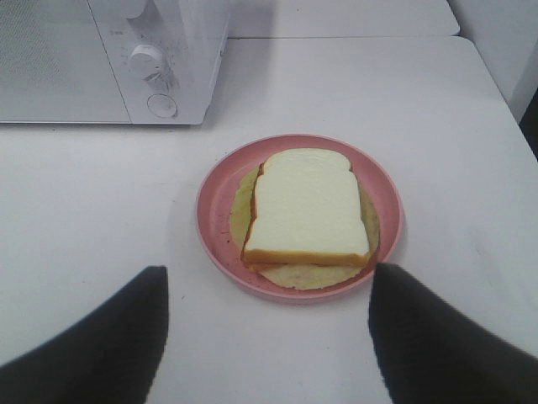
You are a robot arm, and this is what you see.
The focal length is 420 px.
<question>Would the gripper still be short of the round pink plate at pixel (214, 219) after advancing 40 cm in the direction it points? Answer in JSON.</question>
<answer>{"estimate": false}</answer>
<question>Is the white microwave at pixel (159, 50) still farther away than 82 cm along the line the tool tip is pointing? Answer in JSON.</question>
<answer>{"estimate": false}</answer>
<question>Please find the distance between the sandwich at pixel (306, 205) and the gripper's fingertips. Report lengths in centimetres. Answer in JSON.</question>
<answer>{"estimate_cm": 28.0}</answer>
<question>Q: lateral offset of the round pink plate at pixel (214, 219) from the end effector's fingertips. Report lengths in centimetres. Answer in JSON. Use signs: + is right.</question>
<answer>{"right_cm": -5.1}</answer>
